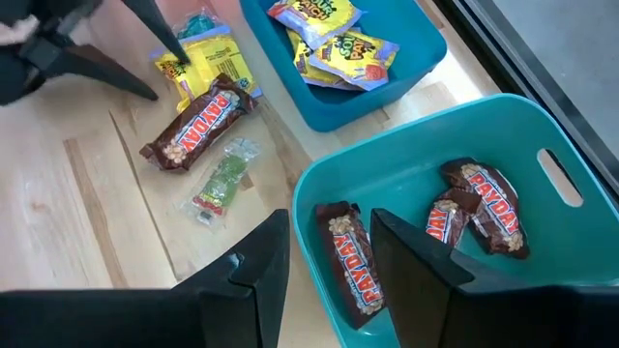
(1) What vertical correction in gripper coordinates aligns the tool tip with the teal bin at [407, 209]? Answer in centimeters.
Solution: down: 7.1 cm
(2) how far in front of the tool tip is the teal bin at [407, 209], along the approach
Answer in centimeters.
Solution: 15.2 cm
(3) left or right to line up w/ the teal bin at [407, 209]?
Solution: right
